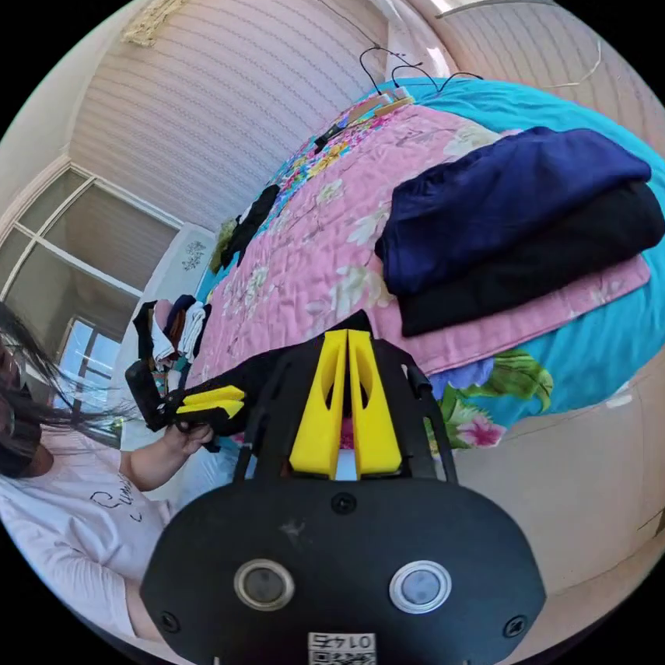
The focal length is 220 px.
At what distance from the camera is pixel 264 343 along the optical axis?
0.526 m

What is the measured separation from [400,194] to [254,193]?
210.1cm

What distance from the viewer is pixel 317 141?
98.8cm

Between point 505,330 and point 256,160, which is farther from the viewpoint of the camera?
point 256,160

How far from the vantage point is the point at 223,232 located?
1.584 meters

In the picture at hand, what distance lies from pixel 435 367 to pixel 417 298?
3.28 inches

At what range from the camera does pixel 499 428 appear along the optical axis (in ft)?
0.633

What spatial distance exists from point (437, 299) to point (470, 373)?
89mm

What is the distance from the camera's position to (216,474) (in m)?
0.606

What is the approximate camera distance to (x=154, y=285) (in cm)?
158.1

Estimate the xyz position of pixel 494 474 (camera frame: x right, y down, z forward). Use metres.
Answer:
(0.530, 0.478, 0.506)

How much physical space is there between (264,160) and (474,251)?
215.3cm

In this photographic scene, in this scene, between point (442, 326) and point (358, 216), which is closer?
point (442, 326)

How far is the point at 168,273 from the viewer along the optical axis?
1717 mm

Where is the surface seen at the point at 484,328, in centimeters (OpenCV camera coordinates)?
(15.3, -0.4, 18.6)

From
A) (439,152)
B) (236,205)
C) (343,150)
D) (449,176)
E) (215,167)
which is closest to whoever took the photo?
(449,176)

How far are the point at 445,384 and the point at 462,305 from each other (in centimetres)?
8.9

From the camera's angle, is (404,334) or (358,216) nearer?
(404,334)

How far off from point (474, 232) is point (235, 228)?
1.795 metres

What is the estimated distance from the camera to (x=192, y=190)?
5.567 ft

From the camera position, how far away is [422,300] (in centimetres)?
23.6

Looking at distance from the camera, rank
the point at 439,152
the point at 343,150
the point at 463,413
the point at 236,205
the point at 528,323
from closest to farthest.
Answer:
the point at 528,323 → the point at 463,413 → the point at 439,152 → the point at 343,150 → the point at 236,205

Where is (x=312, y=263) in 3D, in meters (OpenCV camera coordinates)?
(-0.049, -0.161, 0.494)
